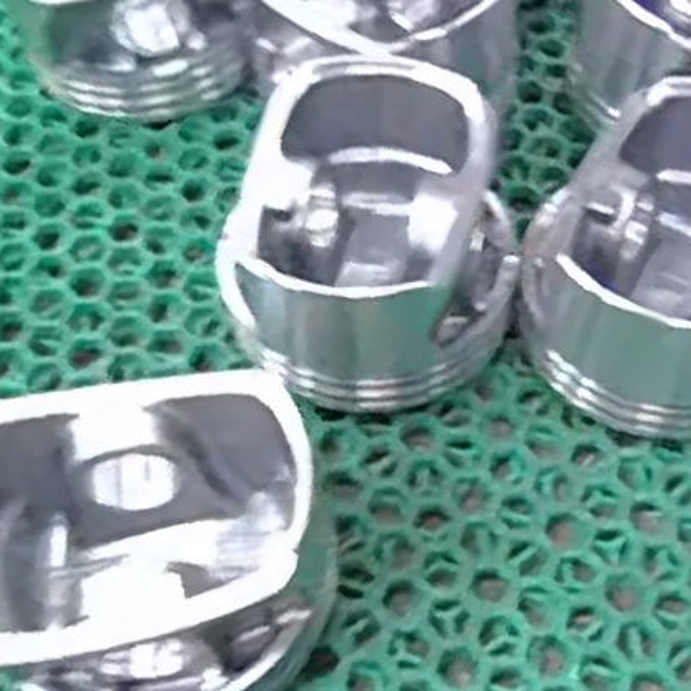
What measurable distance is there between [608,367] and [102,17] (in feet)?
0.587

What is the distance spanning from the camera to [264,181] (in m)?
0.261

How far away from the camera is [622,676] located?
0.232 meters

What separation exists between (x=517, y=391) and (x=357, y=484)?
4.8 cm

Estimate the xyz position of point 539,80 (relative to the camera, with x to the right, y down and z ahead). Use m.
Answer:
(0.060, -0.082, 0.336)

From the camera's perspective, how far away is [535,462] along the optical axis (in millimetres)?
264

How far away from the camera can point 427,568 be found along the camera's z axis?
0.828 feet

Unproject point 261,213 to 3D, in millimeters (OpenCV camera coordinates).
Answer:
(-19, -31, 258)

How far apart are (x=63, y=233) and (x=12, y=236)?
0.014m

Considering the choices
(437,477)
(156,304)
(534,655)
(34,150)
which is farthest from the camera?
(34,150)

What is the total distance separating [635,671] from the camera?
9.15 inches

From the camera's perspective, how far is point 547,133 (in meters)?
0.322

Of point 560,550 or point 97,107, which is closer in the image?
point 560,550

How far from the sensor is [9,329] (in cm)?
29.7

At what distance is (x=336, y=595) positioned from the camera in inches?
9.74

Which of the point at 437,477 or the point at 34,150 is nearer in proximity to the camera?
the point at 437,477

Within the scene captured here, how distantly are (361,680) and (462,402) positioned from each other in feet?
0.248

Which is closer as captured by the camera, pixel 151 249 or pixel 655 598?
pixel 655 598

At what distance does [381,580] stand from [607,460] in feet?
0.212

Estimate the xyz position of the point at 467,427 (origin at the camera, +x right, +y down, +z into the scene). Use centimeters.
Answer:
(3.1, 2.1, 27.1)

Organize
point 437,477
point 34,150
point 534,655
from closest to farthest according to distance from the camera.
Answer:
1. point 534,655
2. point 437,477
3. point 34,150

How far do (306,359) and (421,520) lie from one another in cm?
4.8

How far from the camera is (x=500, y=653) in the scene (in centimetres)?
23.8
